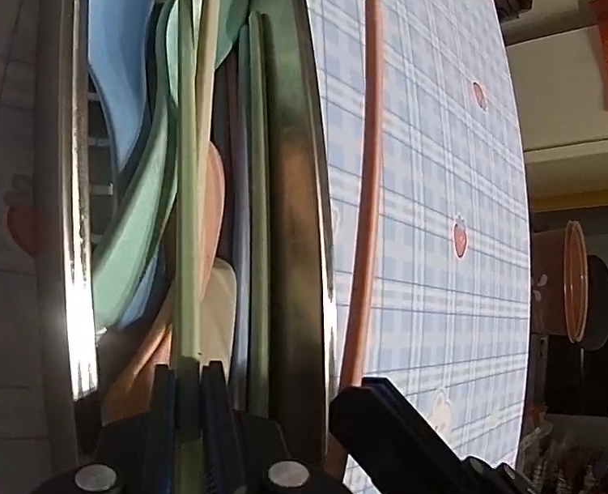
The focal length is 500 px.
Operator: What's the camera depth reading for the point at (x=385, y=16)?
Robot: Approximately 31.3 cm.
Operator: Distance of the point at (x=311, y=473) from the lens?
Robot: Maybe 8.2 cm.
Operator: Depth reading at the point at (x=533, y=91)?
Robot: The point at (x=533, y=91) sits about 165.0 cm away.
